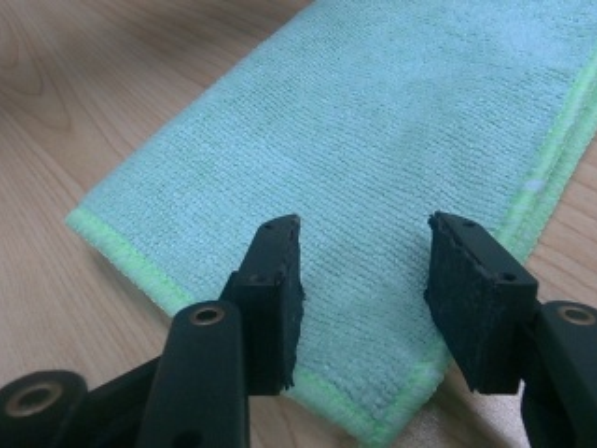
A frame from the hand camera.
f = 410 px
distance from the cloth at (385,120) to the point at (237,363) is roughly 10.3 centimetres
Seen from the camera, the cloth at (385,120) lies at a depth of 13.6 centimetres.
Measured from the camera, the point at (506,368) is 6.8 centimetres away.
